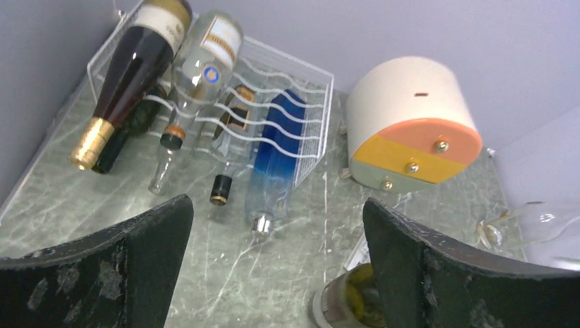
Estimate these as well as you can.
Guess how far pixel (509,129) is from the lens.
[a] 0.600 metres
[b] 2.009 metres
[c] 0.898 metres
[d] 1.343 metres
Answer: c
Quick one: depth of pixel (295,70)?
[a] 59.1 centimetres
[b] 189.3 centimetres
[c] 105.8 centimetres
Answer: a
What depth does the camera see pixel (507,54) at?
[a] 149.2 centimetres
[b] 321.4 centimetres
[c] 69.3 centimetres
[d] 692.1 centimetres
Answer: c
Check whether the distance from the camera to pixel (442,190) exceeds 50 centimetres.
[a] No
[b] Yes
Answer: b
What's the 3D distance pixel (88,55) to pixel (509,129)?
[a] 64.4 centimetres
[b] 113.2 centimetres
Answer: b
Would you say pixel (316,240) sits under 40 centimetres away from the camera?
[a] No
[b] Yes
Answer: a
